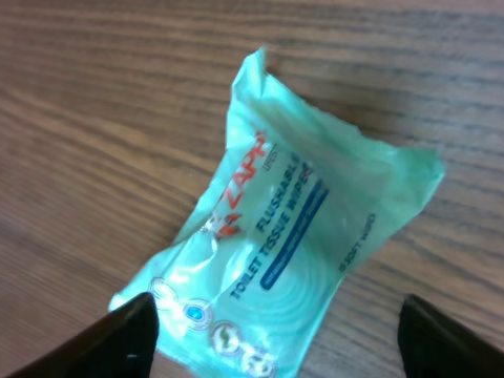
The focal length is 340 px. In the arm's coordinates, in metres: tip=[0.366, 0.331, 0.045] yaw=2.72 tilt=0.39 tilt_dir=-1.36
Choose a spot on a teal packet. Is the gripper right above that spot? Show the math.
Teal packet: pixel (317, 189)
Going straight down, the gripper lands at: (290, 283)
Error right in the picture ≈ 0.009 m
Error up in the picture ≈ 0.032 m
Picture right, in the arm's axes = (cos(yaw), sin(yaw)) = (cos(2.72), sin(2.72)) = (-0.912, 0.409)
Picture up, in the arm's axes = (-sin(yaw), cos(yaw)) = (-0.409, -0.912)
Move = error right * picture right + error up * picture up = 0.009 * (-0.912, 0.409) + 0.032 * (-0.409, -0.912) = (-0.021, -0.026) m
Target = tip + move = (0.366, 0.331) + (-0.021, -0.026) = (0.345, 0.305) m
Length of the move = sqrt((-0.021)^2 + (-0.026)^2) = 0.033 m
Lined up (within 0.02 m)? 0.033 >= 0.02, so no
